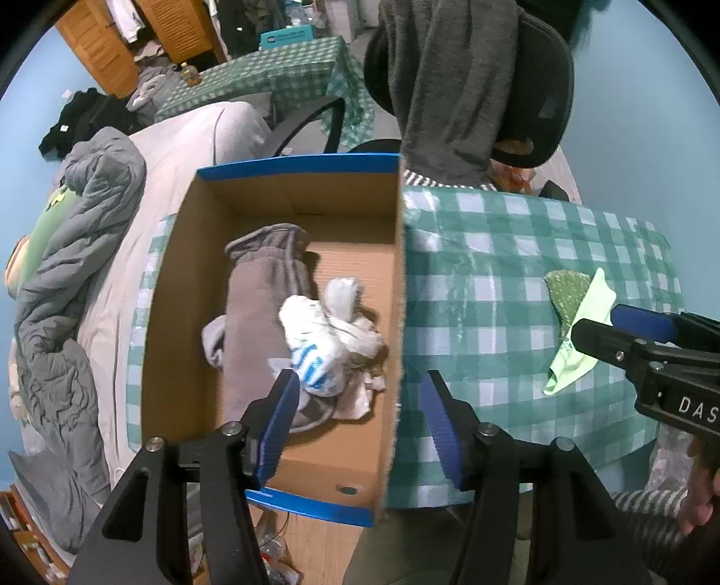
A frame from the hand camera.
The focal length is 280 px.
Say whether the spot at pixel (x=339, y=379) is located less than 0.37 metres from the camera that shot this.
yes
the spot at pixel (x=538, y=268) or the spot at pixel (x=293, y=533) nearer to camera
spot at pixel (x=538, y=268)
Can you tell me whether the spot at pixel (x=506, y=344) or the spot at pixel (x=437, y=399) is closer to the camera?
spot at pixel (x=437, y=399)
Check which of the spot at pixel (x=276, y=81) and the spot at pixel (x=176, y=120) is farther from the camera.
spot at pixel (x=276, y=81)
